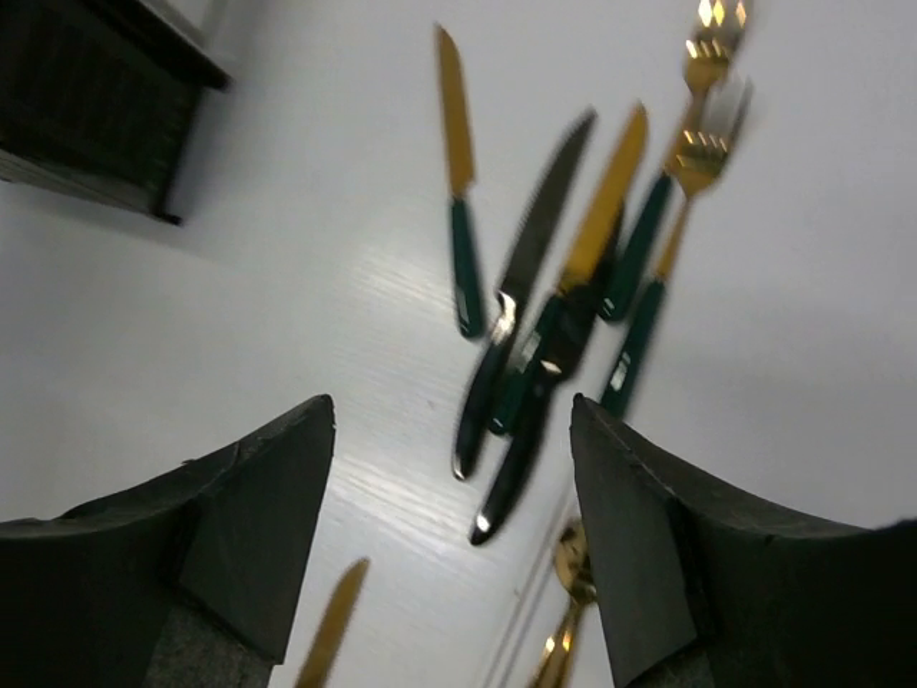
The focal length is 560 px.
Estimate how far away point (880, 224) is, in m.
0.27
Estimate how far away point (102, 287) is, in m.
0.39
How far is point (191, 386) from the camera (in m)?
0.36
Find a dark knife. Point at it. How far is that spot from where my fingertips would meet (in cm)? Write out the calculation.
Where the fingertips would meet: pixel (450, 411), depth ≈ 14.9 cm
Dark knife: pixel (546, 208), depth ≈ 31.3 cm
Forward = object depth − fingertip depth = 31.3 − 14.9 = 16.4 cm
Right of the fingertips ≈ 4.8 cm
Down from the fingertips ≈ -9.2 cm
Straight-line distance = √(forward² + right² + down²) = √(16.4² + 4.8² + (-9.2)²) = 19.4 cm
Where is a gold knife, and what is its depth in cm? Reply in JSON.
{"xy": [460, 156], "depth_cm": 33.2}
